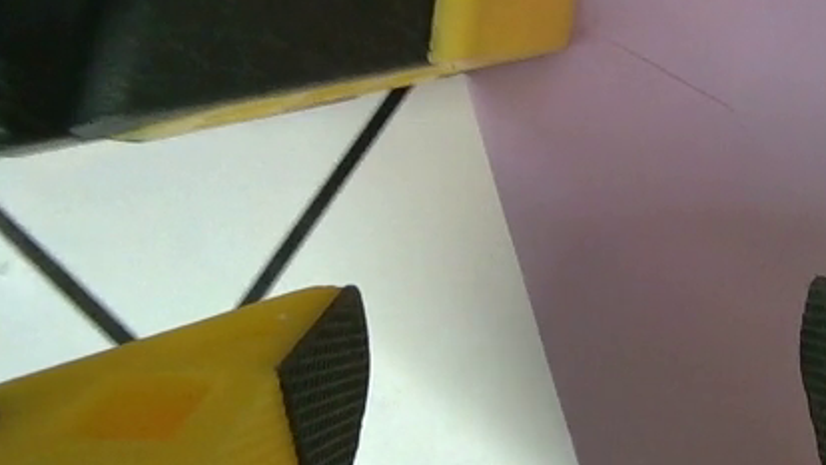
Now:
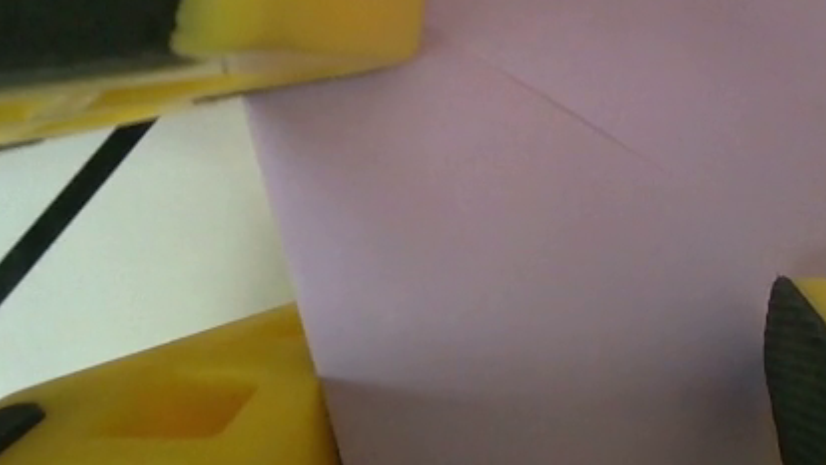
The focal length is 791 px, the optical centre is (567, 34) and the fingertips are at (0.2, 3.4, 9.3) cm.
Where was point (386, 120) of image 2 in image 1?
[553, 87]
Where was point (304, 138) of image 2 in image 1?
[500, 101]
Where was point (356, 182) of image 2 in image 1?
[534, 128]
